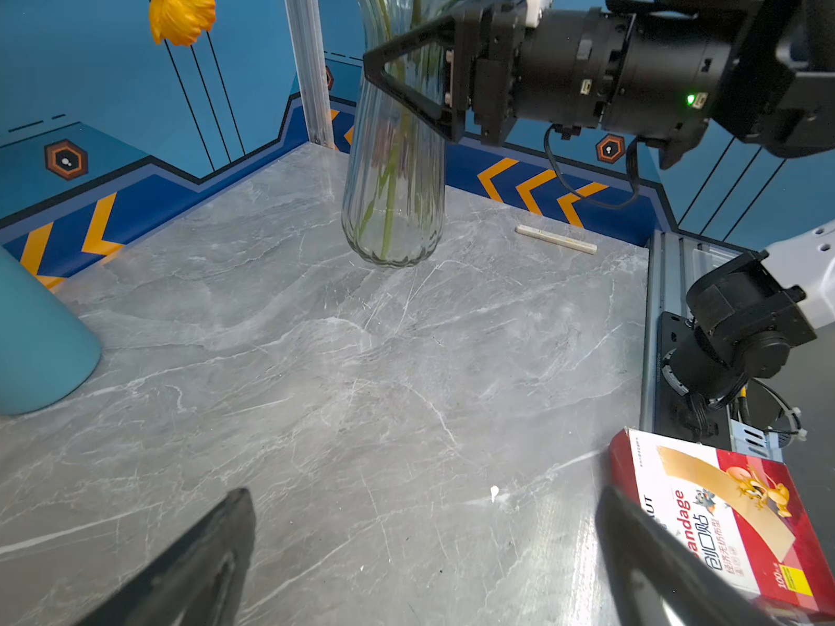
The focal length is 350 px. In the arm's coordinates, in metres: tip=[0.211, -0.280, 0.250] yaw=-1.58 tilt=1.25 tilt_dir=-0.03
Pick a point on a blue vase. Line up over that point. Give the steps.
Blue vase: pixel (20, 350)
Where the gripper would land: (404, 622)
Offset right in the image ≈ -0.348 m
Offset up in the image ≈ 0.167 m
Image right, in the arm's axes = (cos(yaw), sin(yaw)) = (cos(-1.58), sin(-1.58)) = (-0.009, -1.000)
Image up, in the arm's axes = (-sin(yaw), cos(yaw)) = (1.000, -0.009)
Move = offset right · image right + offset up · image up = -0.348 · (-0.009, -1.000) + 0.167 · (1.000, -0.009) = (0.170, 0.346) m
New position = tip + move = (0.211, -0.280) + (0.170, 0.346) = (0.381, 0.066) m
Length of the move = √(0.170² + 0.346²) = 0.386 m
Lined up before the move (within 0.02 m)? 0.386 ≥ 0.02, so no
